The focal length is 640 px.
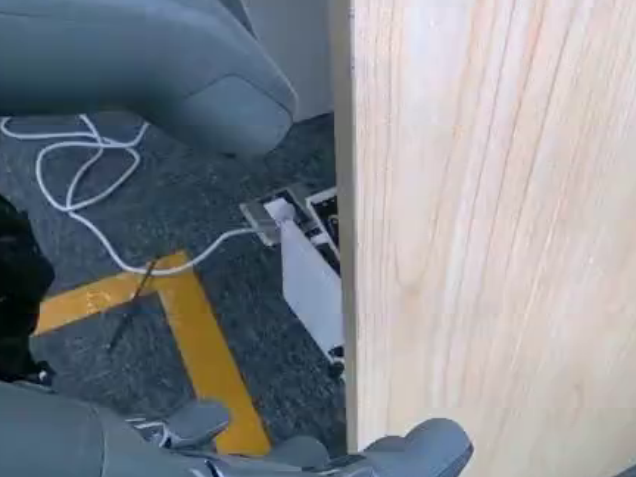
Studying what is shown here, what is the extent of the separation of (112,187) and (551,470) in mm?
857

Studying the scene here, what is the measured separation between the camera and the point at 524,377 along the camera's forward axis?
414mm

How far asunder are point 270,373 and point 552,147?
630 millimetres

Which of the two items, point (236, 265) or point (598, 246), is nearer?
point (598, 246)

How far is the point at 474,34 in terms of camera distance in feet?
0.718

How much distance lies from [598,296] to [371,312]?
17.3cm

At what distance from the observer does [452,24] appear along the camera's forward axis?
212mm

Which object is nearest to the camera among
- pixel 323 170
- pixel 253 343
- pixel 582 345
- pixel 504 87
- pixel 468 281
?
pixel 504 87

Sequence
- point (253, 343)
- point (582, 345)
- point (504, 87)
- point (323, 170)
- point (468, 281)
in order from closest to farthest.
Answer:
1. point (504, 87)
2. point (468, 281)
3. point (582, 345)
4. point (253, 343)
5. point (323, 170)

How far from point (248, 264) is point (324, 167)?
26.1 cm

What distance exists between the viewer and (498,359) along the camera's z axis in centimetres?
38.0

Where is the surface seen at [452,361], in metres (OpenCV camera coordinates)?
(0.075, 0.069, 0.356)

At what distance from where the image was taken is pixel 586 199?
0.312 m

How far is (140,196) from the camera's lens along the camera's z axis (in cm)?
111.1

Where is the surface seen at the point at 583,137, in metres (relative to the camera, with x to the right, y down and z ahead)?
(0.115, -0.043, 0.281)

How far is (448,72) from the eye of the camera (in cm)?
22.4

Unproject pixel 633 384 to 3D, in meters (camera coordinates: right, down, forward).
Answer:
(0.257, 0.120, 0.519)

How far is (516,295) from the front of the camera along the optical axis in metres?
0.340

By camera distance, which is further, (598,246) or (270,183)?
(270,183)

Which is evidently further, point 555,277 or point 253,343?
point 253,343

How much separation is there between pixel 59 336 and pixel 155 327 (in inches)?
5.52

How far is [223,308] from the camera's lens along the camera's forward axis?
3.038 feet

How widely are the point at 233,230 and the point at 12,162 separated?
479 millimetres
